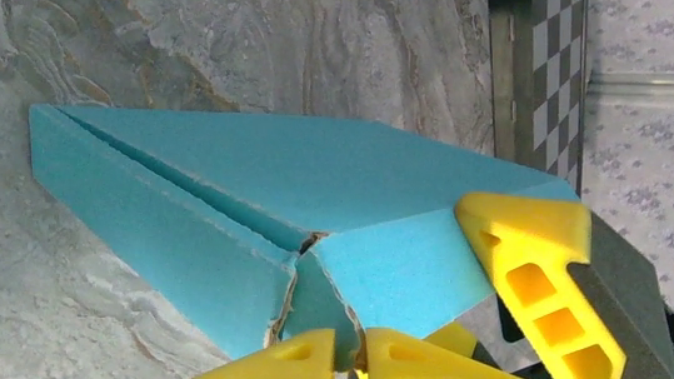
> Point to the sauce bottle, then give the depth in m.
No sauce bottle in this image
